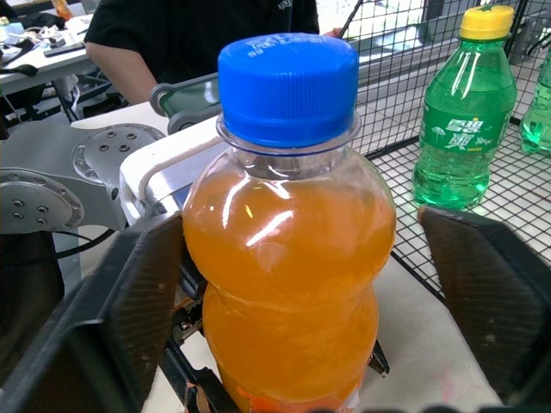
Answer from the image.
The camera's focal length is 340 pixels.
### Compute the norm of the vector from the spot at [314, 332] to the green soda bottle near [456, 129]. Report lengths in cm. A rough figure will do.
22 cm

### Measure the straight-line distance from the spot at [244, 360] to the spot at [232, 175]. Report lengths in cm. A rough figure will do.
6 cm

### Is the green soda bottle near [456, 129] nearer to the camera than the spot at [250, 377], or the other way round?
the spot at [250, 377]

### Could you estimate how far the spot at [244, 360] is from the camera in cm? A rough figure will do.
11 cm

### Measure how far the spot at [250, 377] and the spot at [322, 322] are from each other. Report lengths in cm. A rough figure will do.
4 cm

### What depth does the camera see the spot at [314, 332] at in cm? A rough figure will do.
10 cm

